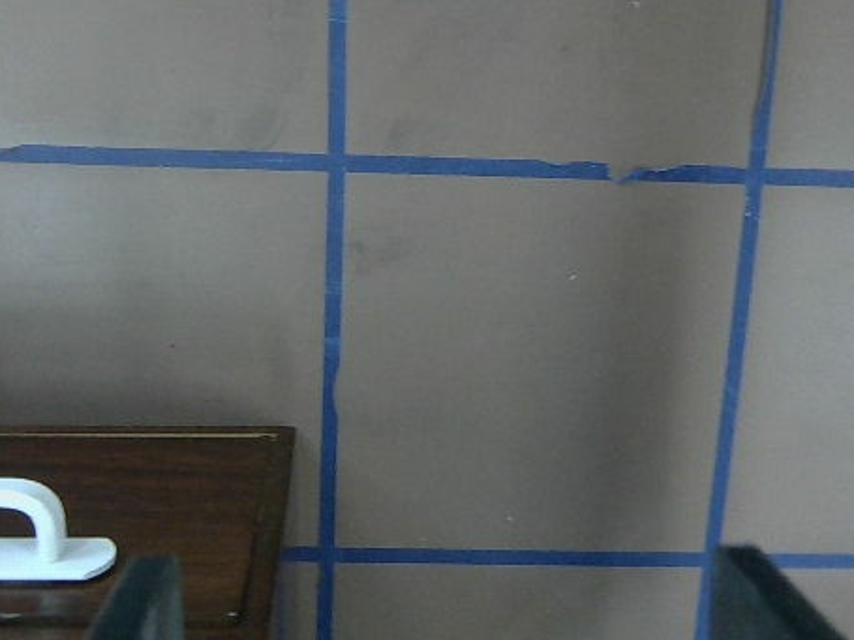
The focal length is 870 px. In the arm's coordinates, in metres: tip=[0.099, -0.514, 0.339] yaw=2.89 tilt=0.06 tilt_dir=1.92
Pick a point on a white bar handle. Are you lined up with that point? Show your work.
White bar handle: at (21, 494)
Where the gripper would land: (377, 268)
Offset right in the picture: about -0.148 m
Offset up in the picture: about -0.063 m
Picture right, in the arm's axes = (cos(yaw), sin(yaw)) = (cos(2.89), sin(2.89)) = (-0.969, 0.249)
Picture up, in the arm's axes = (-sin(yaw), cos(yaw)) = (-0.249, -0.969)
Move = offset right * picture right + offset up * picture up = -0.148 * (-0.969, 0.249) + (-0.063) * (-0.249, -0.969) = (0.159, 0.024) m
Goal = tip + move = (0.099, -0.514) + (0.159, 0.024) = (0.258, -0.490) m
Length of the move = sqrt(0.159^2 + 0.024^2) = 0.161 m
Lined up (within 0.02 m)? 0.161 >= 0.02, so no
